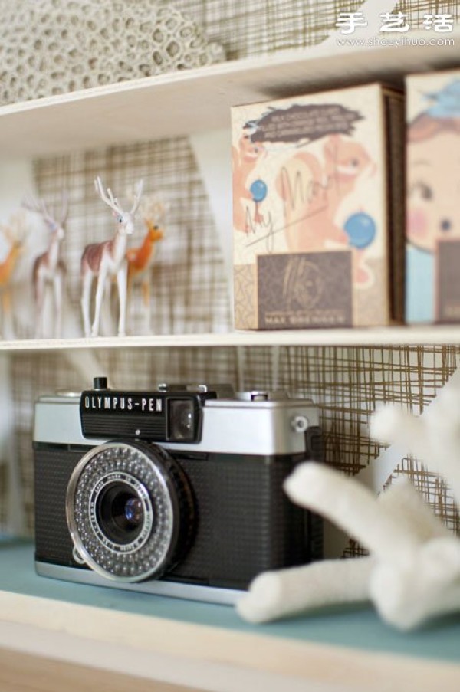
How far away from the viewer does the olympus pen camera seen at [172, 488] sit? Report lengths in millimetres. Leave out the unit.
489
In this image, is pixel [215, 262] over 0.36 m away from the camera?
yes
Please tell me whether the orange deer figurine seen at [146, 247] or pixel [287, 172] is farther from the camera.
orange deer figurine seen at [146, 247]
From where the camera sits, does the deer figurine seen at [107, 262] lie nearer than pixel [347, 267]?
no
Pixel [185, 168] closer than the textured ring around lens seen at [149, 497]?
no
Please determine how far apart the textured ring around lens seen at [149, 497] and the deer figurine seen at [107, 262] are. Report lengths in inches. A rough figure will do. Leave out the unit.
4
